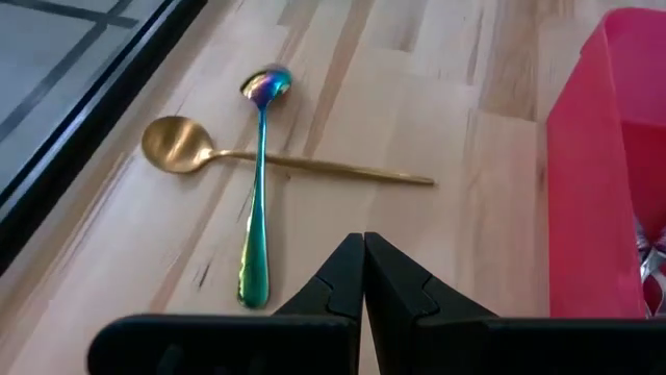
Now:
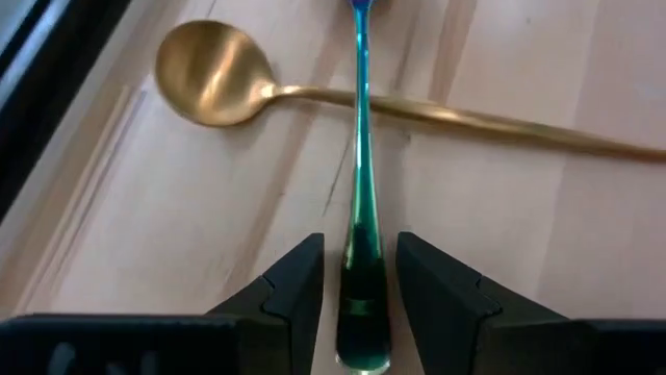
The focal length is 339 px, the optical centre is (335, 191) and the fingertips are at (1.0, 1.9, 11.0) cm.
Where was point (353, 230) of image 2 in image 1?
[248, 234]
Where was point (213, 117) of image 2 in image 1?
[175, 168]
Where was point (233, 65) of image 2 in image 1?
[188, 139]
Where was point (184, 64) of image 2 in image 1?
[159, 139]
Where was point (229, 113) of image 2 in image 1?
[184, 166]
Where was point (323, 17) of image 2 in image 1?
[245, 112]
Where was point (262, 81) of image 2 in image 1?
[205, 148]
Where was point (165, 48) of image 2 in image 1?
[149, 130]
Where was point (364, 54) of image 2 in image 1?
[262, 133]
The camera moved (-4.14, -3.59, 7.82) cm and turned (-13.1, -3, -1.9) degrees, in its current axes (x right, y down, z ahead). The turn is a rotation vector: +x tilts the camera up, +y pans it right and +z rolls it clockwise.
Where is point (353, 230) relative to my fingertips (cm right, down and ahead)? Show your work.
Same point in image 1: (248, 234)
Lens distortion: small
Corrected for the turn = (248, 234) rotated by (13.1, 3, 1.9) degrees = (267, 154)
Disparity in x = 267 − 353 = -86 px
Pixels from centre = 267 − 335 = -68 px
Depth = (focal length × move right − pixels from centre × move ahead) / disparity = (339 × (-4.14) − (-68) × 7.82) / (-86) = (-1403.46 − (-531.76)) / (-86) = -871.7 / (-86) = 10.1 cm
Right of the camera = (x − centre x) × depth / focal length = (353 − 335) × 10.1 / 339 = 0.5 cm
Down from the camera = (y − centre y) × depth / focal length = (230 − 191) × 10.1 / 339 = 1.2 cm
Offset = (right, down, depth) − fingertips = (0.5, 1.2, 10.1) − (1.0, 1.9, 11.0) = (-0.5, -0.7, -0.9) cm
Between the fingers? yes
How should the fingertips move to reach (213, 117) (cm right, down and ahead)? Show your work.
Same point in image 1: (175, 168)
Lens distortion: small
Corrected for the turn = (175, 168) rotated by (13.1, 3, 1.9) degrees = (192, 84)
Disparity in y = 84 − 117 = -33 px
Pixels from centre = 84 − 191 = -107 px
Depth = (focal length × move down − pixels from centre × move ahead) / disparity = (339 × (-3.59) − (-107) × 7.82) / (-33) = (-1217.01 − (-836.74)) / (-33) = -380.27 / (-33) = 11.5 cm
Right of the camera = (x − centre x) × depth / focal length = (213 − 335) × 11.5 / 339 = -4.1 cm
Down from the camera = (y − centre y) × depth / focal length = (117 − 191) × 11.5 / 339 = -2.5 cm
Offset = (right, down, depth) − fingertips = (-4.1, -2.5, 11.5) − (1.0, 1.9, 11.0) = (-5.1, -4.4, 0.5) cm
Between the fingers? no
